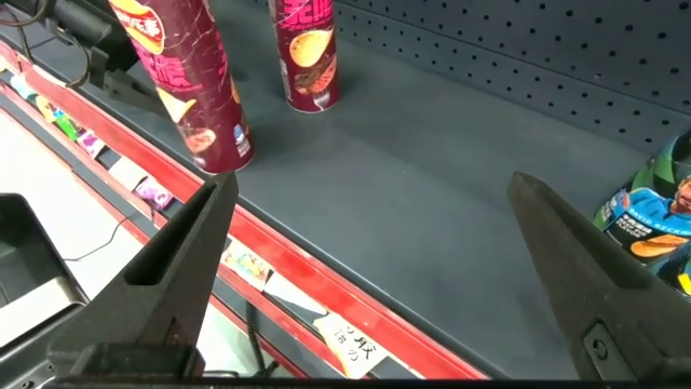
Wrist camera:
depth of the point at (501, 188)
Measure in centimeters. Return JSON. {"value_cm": 33.9}
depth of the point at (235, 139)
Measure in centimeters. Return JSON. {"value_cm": 34.5}
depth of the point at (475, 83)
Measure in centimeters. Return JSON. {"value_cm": 42.5}
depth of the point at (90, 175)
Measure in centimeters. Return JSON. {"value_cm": 139.9}
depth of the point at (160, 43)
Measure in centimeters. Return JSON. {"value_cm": 25.1}
